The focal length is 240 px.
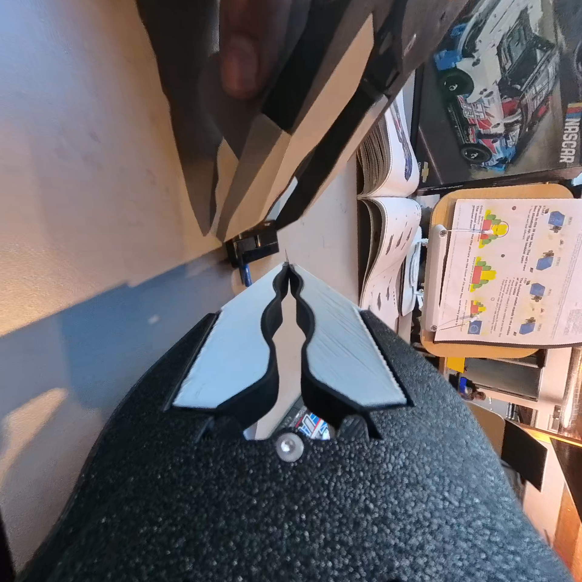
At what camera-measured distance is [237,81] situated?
9.1 cm

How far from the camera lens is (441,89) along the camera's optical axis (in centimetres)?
50.5

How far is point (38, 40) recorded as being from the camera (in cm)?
8.2

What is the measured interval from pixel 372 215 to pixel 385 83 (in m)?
0.197

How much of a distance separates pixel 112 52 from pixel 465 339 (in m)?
0.636

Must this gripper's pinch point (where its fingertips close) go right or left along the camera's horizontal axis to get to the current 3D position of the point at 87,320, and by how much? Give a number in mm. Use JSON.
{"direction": "left", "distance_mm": 83}

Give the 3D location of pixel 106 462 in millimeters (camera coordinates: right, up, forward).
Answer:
(-40, -37, 52)

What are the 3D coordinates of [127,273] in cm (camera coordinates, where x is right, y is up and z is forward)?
(-7.4, 0.8, 11.1)

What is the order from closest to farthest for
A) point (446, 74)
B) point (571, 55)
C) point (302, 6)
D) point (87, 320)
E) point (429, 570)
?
point (429, 570), point (302, 6), point (87, 320), point (571, 55), point (446, 74)

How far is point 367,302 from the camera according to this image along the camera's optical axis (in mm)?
371

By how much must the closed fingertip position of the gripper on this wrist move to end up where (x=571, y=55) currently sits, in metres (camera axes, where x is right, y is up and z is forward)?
(0.460, 0.372, 0.248)

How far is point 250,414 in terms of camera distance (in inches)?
2.76

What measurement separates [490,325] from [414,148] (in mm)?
411

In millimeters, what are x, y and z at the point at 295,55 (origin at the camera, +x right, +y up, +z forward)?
(1, 74, 77)

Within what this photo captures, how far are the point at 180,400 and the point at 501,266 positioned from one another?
60.1 centimetres

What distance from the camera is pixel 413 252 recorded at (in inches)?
23.79

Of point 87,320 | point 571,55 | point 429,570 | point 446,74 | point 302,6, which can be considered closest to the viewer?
point 429,570

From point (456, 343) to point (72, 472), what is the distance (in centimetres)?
60.8

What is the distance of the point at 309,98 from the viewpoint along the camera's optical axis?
0.082m

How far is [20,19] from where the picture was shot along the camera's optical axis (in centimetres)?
7.9

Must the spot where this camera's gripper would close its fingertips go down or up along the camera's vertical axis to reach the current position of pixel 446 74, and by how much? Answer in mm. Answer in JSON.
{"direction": "up", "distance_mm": 429}

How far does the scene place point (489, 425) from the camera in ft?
5.184

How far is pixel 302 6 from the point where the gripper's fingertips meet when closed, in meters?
0.108

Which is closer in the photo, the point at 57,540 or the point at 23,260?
the point at 57,540

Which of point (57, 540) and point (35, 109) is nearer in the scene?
point (57, 540)

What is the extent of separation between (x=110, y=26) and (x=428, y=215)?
2.501 feet
